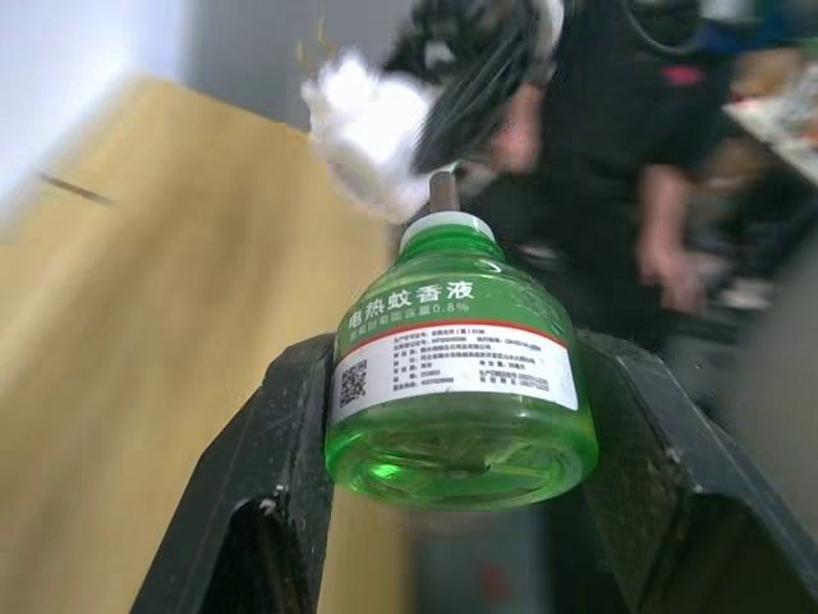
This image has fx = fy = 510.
Question: Is the green bottle over 20 mm wide?
a. Yes
b. No
Answer: a

Question: In the image, does the white cap at (447, 218) appear up or down from the green bottle?
a. down
b. up
Answer: b

Question: If the gripper picked up the green bottle, would it bring it closer to the camera or farther from the camera to place it at the white cap at (447, 218)?
a. closer
b. farther
Answer: b

